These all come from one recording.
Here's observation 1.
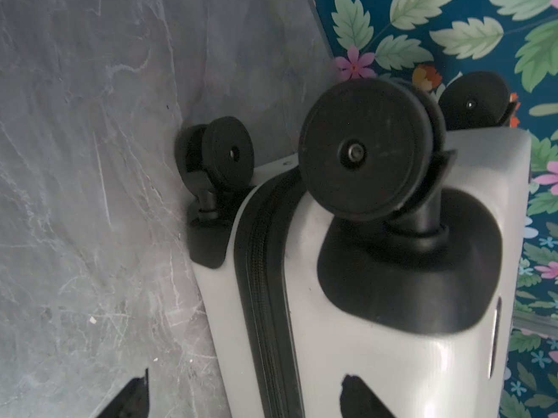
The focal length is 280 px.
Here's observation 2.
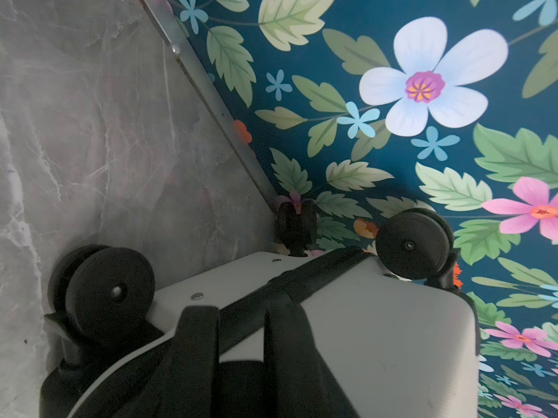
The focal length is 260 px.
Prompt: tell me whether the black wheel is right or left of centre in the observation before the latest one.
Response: right

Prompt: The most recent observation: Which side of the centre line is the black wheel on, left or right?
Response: left

